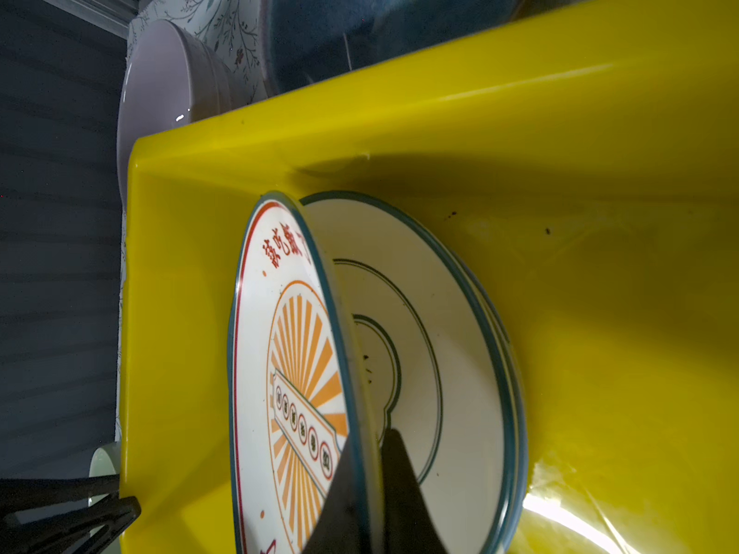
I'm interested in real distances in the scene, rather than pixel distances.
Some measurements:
### Distance, the spot at (555, 129) to the spot at (675, 446)?
I get 11.6 centimeters.

### what's the real distance the spot at (640, 416) to the spot at (44, 270)
Approximately 70.3 centimeters.

### Using depth, how far is the spot at (444, 148) from the spot at (428, 251)?
They're about 4.9 centimeters apart.

### How far from the camera would you say the spot at (428, 251) is?
The spot at (428, 251) sits about 13.3 centimeters away.

